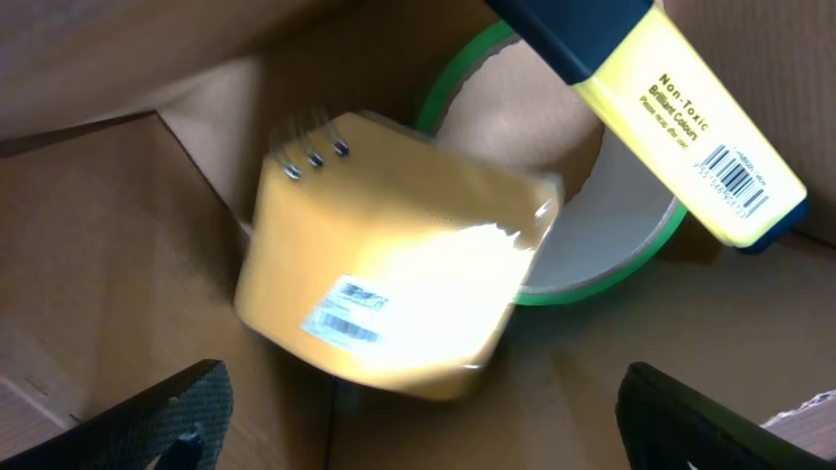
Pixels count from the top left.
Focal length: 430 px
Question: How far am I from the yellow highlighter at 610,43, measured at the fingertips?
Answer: about 3.4 inches

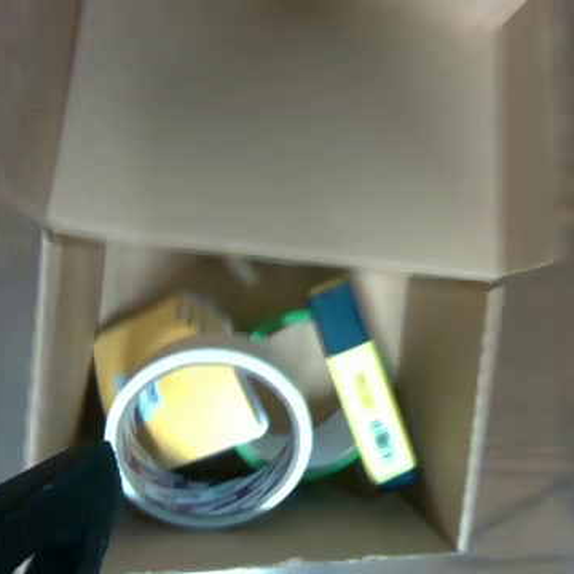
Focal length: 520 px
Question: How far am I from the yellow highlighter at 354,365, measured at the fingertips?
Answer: about 6.1 inches

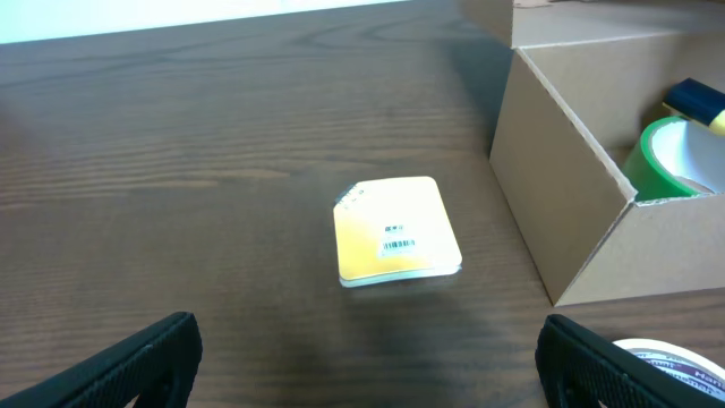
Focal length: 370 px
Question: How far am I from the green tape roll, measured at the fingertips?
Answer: about 8.6 inches

